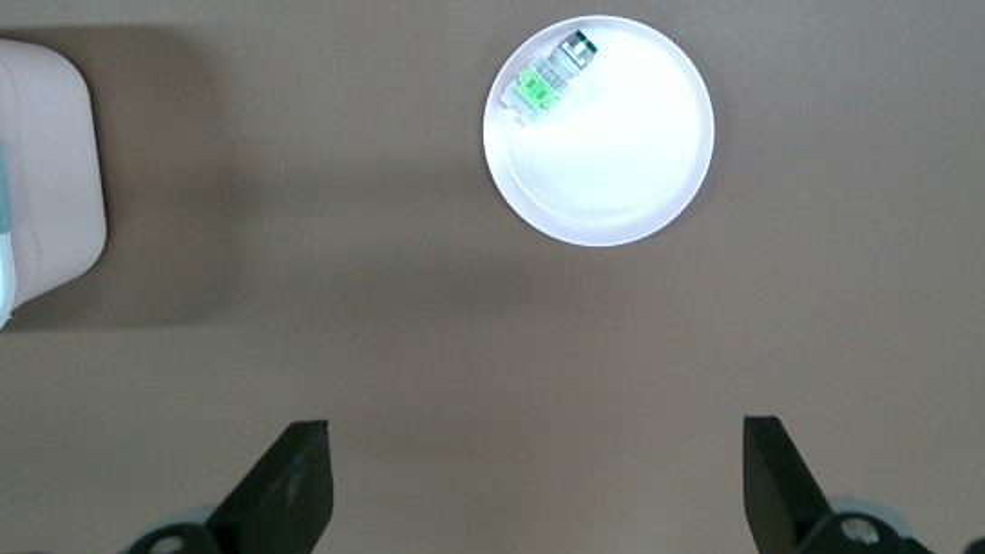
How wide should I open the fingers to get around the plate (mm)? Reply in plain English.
About 185 mm across.
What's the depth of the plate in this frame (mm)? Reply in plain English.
About 577 mm.
